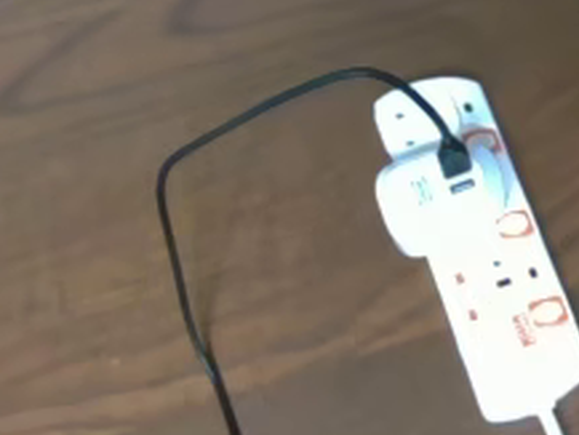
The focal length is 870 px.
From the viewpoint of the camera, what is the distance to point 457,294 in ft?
1.554

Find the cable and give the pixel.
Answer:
[222,396]

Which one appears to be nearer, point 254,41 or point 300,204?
point 300,204

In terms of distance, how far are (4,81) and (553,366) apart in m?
0.416

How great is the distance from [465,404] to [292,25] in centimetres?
27.3

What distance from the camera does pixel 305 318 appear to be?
1.695 ft

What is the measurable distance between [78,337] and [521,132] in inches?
11.83

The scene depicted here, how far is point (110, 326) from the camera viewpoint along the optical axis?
21.51 inches

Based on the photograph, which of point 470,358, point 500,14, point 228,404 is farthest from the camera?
point 500,14

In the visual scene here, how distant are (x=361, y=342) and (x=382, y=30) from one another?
0.674 ft

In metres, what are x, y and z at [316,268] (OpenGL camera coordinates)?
(0.018, -0.031, -0.526)

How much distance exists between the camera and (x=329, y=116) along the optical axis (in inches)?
21.94

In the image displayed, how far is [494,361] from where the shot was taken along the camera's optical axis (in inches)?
17.92

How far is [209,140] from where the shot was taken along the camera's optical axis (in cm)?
57.2

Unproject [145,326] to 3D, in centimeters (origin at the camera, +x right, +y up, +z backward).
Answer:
(-8.6, -6.8, -54.0)

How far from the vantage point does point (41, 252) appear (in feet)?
1.887

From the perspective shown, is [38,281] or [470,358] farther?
[38,281]

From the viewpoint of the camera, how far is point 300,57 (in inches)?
22.70
